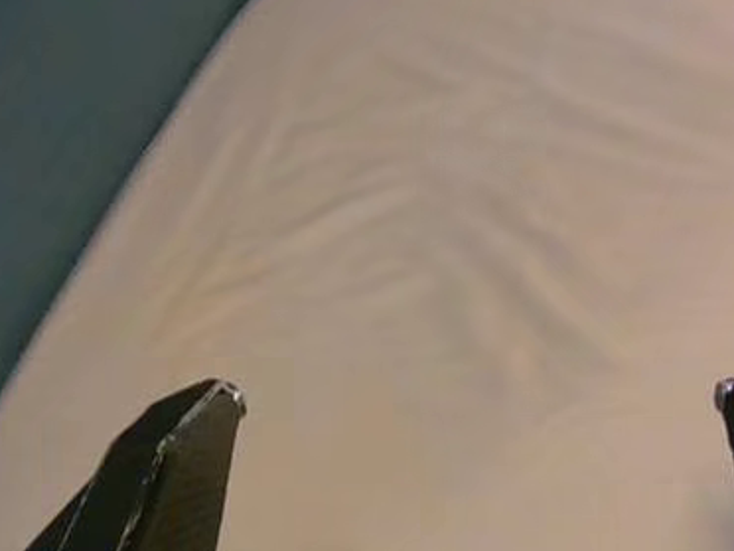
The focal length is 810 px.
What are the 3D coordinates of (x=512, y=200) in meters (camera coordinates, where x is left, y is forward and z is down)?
(-0.111, 0.616, -0.057)

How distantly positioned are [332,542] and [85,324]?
27.7 centimetres

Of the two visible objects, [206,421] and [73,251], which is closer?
[206,421]

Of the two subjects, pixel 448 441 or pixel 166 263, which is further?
pixel 166 263

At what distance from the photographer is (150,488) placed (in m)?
0.081

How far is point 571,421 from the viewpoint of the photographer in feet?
1.544

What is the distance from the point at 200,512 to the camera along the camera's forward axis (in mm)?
93

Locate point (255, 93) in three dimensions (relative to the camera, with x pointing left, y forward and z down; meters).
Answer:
(0.108, 0.812, -0.177)

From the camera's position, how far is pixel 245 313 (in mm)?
600

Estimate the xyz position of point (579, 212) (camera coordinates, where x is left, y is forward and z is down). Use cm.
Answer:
(-15.6, 58.6, -4.6)

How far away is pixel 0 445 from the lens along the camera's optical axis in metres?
0.553

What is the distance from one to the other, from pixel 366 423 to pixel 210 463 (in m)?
0.418

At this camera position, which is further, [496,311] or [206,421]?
[496,311]

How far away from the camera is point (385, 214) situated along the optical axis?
2.119ft

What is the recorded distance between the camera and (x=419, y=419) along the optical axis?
50.0cm

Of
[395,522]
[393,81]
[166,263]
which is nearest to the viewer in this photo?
[395,522]

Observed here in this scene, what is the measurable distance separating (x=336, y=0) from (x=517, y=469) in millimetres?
592

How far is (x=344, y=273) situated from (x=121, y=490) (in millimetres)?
525

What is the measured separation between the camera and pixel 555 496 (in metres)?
0.441

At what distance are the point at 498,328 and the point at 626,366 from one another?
0.291 ft

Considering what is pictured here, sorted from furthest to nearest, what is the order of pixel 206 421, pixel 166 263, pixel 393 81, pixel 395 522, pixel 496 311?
pixel 393 81 > pixel 166 263 > pixel 496 311 > pixel 395 522 > pixel 206 421

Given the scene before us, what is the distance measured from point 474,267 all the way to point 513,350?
0.081 m

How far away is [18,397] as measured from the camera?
58.2 centimetres
